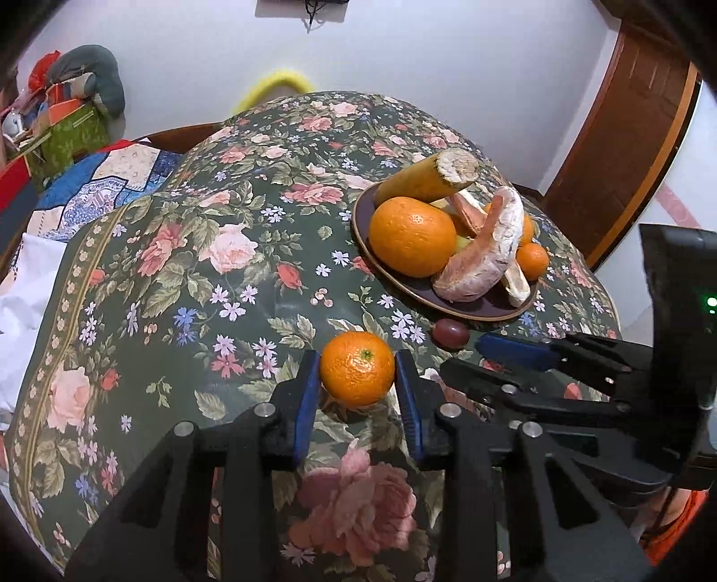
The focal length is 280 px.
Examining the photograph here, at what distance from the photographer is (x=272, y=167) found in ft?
0.895

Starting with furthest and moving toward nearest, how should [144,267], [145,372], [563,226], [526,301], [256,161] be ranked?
[563,226]
[256,161]
[526,301]
[144,267]
[145,372]

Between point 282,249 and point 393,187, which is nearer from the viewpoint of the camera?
point 282,249

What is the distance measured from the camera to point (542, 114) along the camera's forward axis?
1359 mm

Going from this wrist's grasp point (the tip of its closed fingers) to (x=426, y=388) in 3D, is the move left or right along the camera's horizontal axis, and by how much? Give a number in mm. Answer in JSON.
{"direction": "right", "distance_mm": 24}

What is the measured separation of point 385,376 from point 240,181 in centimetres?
23.4

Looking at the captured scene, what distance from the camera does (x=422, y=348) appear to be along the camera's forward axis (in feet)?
0.591

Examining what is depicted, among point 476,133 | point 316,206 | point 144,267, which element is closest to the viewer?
point 144,267

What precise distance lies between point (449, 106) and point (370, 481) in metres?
1.762

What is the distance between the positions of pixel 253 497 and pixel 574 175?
2477 mm

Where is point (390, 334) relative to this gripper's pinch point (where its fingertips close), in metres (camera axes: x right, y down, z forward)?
(0.021, -0.004, 0.051)

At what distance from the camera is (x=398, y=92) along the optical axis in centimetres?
120.6

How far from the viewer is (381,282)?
207mm

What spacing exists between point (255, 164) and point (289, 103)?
250 mm

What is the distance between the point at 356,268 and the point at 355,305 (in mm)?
34

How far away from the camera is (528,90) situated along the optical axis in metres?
1.202

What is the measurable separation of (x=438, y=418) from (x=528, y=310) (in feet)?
0.653

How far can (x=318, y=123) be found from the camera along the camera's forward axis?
45.2 cm

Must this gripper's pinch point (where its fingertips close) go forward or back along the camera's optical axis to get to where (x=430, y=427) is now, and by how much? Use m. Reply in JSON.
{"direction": "back", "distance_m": 0.058}

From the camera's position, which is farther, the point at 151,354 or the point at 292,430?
the point at 151,354

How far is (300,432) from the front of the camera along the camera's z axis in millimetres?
73

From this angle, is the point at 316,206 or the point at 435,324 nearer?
the point at 435,324

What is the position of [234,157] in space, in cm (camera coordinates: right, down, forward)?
(-19.6, -20.6, 36.7)

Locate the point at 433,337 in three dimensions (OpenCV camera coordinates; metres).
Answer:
(0.052, 0.035, 0.188)

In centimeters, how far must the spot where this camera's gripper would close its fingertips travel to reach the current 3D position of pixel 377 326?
5.6

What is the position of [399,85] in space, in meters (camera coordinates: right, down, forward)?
(0.217, -1.087, 1.170)

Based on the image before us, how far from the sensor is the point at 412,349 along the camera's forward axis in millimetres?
177
